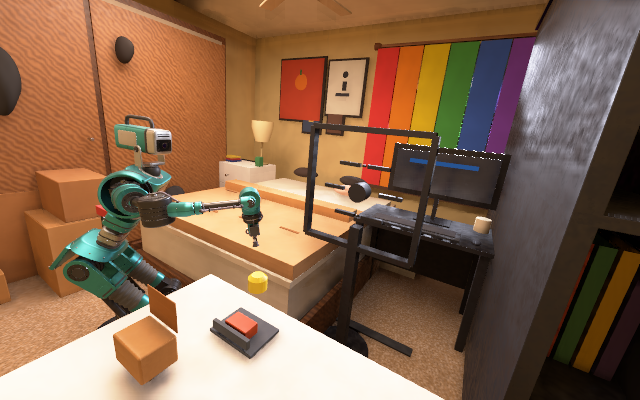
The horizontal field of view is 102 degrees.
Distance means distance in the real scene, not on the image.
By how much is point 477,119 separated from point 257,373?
291.4cm

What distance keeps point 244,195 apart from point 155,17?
2.68 m

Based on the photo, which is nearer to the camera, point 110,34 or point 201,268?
point 201,268

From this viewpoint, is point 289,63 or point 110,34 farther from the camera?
point 289,63

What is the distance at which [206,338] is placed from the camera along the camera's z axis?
80.2 cm

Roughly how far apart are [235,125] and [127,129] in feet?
10.14

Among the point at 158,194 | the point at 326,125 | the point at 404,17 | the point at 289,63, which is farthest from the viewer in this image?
the point at 289,63

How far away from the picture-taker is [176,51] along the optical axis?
8.740 feet

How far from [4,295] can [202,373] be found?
7.099ft

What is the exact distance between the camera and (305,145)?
388.1 centimetres

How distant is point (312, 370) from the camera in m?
0.73

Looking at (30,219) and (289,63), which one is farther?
(289,63)

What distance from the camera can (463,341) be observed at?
170.0 centimetres

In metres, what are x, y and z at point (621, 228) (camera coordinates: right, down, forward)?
(0.643, 0.061, 0.550)

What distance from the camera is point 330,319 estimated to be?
1803mm

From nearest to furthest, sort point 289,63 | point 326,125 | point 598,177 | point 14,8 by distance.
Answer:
point 598,177, point 326,125, point 14,8, point 289,63

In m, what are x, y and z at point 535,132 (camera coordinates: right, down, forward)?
(1.013, -0.317, 1.211)

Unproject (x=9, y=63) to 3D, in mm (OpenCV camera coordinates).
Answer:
(-1989, -874, 1651)

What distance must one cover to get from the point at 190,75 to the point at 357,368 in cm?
319.1

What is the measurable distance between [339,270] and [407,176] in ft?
2.95

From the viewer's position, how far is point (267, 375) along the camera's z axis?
0.70 meters

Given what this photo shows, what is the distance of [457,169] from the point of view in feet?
5.98

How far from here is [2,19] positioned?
1.71 m
